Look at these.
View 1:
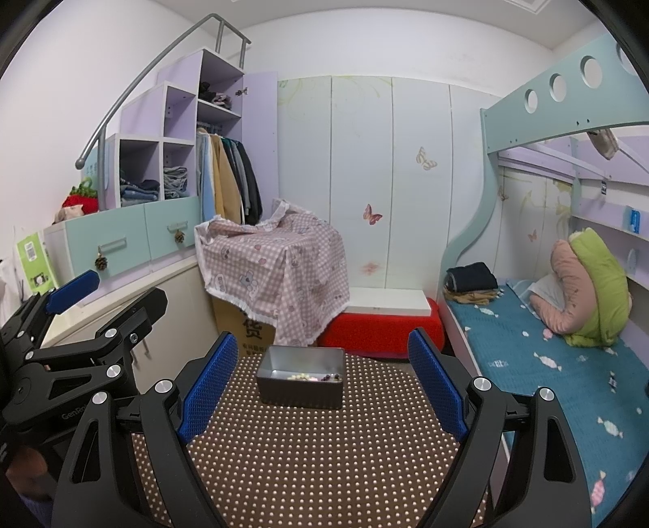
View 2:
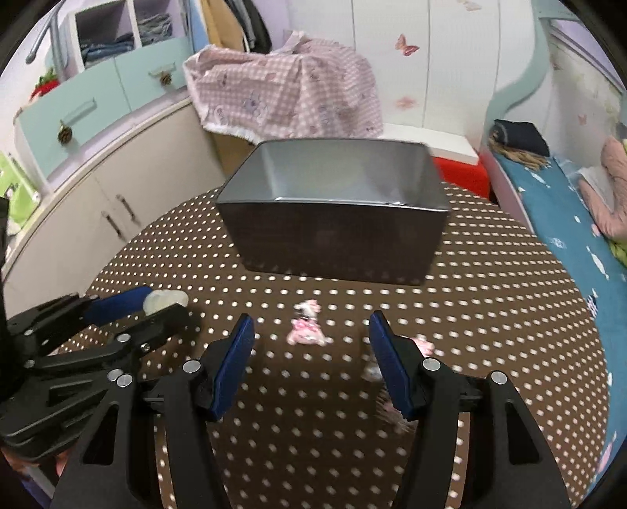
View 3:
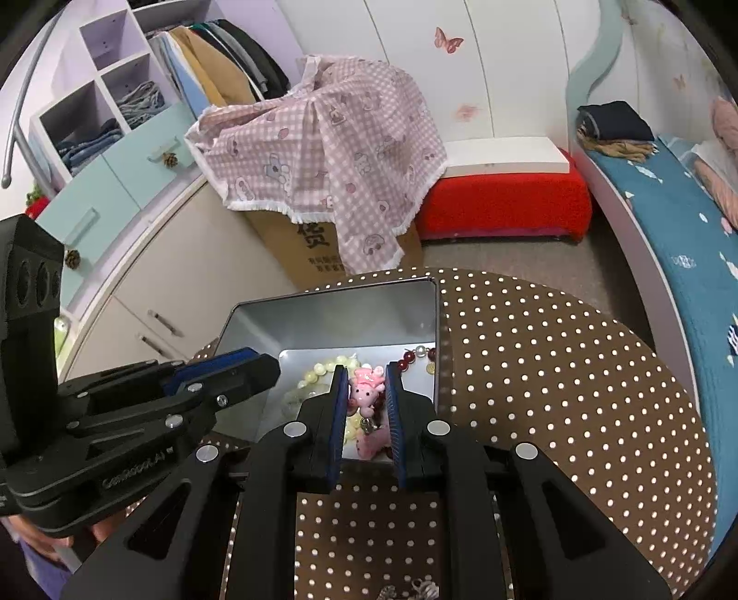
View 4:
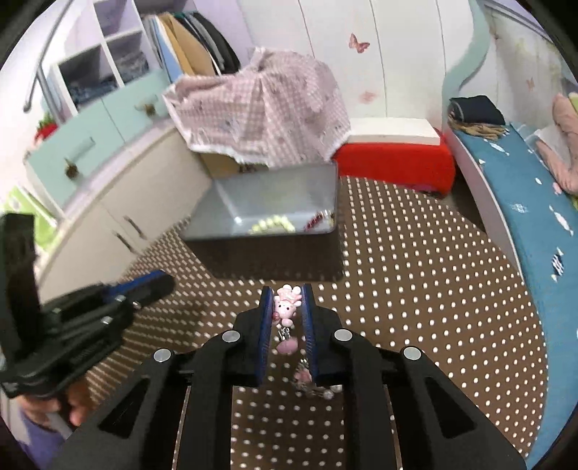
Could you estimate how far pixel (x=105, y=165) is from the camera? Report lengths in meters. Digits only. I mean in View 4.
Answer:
0.62
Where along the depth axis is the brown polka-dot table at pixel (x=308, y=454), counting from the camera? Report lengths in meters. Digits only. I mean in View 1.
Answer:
0.29
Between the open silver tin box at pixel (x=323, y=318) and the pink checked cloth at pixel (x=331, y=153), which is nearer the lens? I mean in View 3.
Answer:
open silver tin box
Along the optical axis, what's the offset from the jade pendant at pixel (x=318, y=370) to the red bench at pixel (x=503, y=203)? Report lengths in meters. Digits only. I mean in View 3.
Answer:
0.77
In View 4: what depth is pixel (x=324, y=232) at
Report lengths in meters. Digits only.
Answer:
0.15
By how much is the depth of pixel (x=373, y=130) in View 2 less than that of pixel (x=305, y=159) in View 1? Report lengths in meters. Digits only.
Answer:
0.54
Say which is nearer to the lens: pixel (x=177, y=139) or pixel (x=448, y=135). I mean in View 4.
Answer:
pixel (x=177, y=139)
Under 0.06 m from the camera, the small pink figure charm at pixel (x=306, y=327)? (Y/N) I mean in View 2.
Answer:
N
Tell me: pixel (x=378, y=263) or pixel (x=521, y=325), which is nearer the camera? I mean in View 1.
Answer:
pixel (x=521, y=325)
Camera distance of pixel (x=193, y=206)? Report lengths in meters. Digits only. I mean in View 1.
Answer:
1.12
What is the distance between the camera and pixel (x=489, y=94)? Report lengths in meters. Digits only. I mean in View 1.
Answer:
1.11
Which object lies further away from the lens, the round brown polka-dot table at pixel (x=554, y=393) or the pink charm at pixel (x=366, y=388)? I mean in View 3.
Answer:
round brown polka-dot table
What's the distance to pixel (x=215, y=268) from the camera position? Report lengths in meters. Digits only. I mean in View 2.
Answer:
0.20
